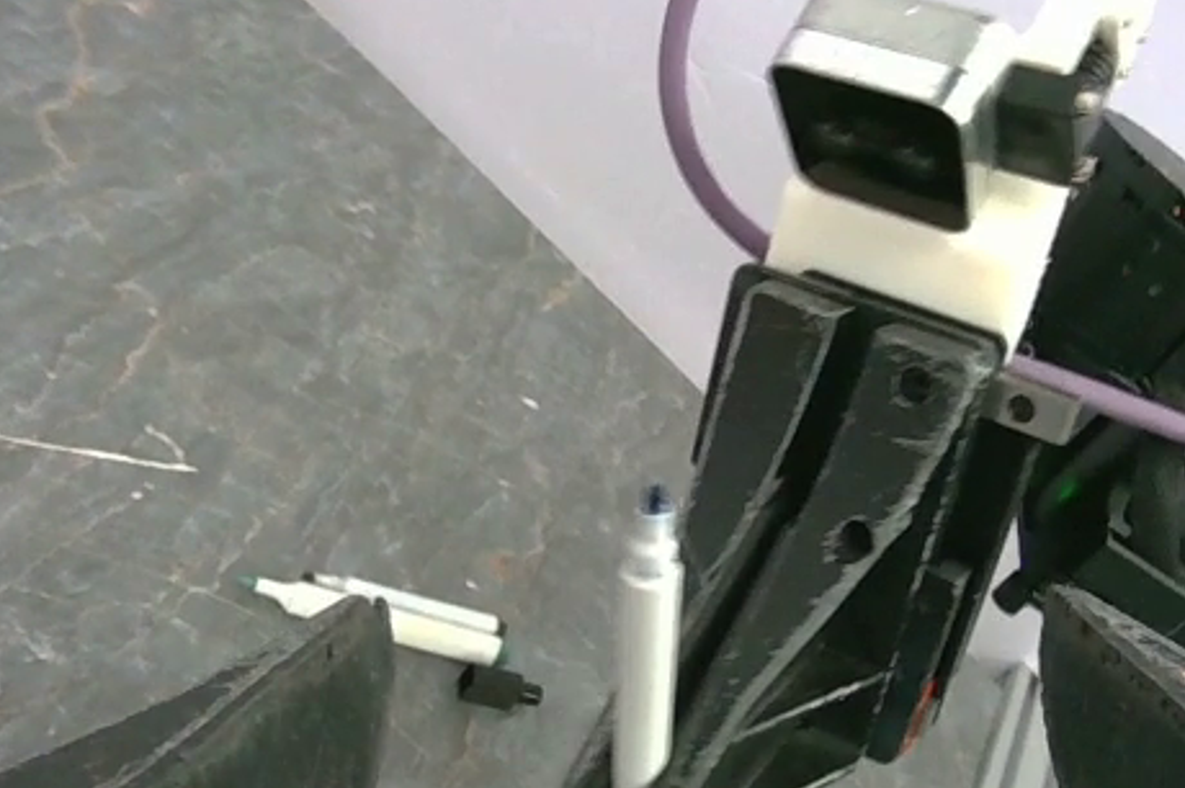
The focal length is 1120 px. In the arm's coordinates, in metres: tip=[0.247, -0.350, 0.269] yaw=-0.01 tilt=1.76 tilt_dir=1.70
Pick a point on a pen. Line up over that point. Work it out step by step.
Pen: at (645, 657)
Where the gripper would land: below the image
Gap right in the image ≈ 0.011 m
Gap up in the image ≈ 0.026 m
Image right, in the arm's axes = (cos(yaw), sin(yaw)) = (cos(-0.01), sin(-0.01)) = (1.000, -0.010)
Image up, in the arm's axes = (-sin(yaw), cos(yaw)) = (0.010, 1.000)
Move = gap right * image right + gap up * image up = 0.011 * (1.000, -0.010) + 0.026 * (0.010, 1.000) = (0.011, 0.026) m
New position = tip + move = (0.247, -0.350) + (0.011, 0.026) = (0.258, -0.324) m
Distance to move = sqrt(0.011^2 + 0.026^2) = 0.028 m
Lined up to begin with (within 0.02 m)? 0.028 >= 0.02, so no
